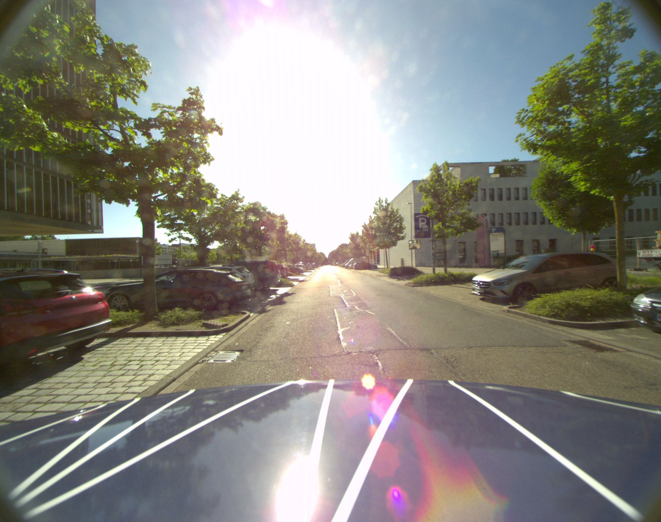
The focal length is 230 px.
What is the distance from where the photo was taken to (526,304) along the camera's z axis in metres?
7.29

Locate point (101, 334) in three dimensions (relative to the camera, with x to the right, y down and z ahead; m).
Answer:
(-4.21, 1.29, 4.23)

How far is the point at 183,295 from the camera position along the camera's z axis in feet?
25.1

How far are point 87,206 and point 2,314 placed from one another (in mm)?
26473

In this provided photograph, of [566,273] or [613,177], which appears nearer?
[613,177]

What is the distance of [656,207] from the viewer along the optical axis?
42.1 metres

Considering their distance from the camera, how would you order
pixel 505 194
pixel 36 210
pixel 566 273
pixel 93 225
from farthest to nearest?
pixel 505 194, pixel 93 225, pixel 36 210, pixel 566 273

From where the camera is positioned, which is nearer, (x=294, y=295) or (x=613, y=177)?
(x=613, y=177)

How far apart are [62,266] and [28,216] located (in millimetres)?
44243

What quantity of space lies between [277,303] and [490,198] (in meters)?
45.9

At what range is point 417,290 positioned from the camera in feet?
40.7

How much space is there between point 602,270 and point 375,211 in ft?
70.0

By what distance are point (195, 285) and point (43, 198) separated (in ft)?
69.8

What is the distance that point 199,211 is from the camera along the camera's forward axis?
659cm

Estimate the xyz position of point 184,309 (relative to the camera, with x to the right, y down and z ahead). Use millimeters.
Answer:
(-4872, 1498, 7671)

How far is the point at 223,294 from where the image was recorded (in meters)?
7.77

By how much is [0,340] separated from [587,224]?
58.5 feet

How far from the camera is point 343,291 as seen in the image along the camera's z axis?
12.9 m

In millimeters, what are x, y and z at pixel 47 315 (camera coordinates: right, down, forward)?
(-4257, 777, 3478)

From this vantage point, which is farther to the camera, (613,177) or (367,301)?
(367,301)

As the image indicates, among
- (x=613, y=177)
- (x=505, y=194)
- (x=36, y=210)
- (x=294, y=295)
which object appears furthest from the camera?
(x=505, y=194)

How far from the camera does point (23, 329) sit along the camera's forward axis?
325 cm

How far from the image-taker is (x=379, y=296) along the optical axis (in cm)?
1040
